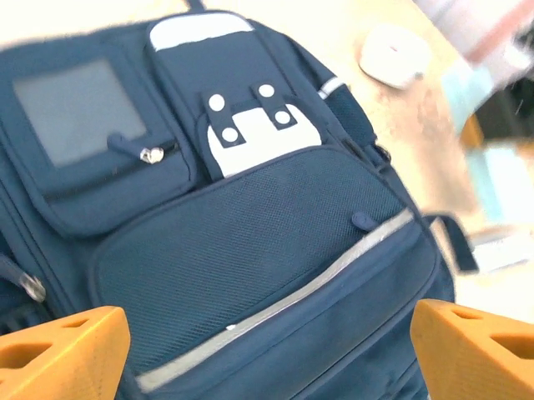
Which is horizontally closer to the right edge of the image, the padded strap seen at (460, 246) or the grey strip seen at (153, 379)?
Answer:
the padded strap
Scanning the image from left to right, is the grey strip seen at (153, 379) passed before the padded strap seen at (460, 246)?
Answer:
yes
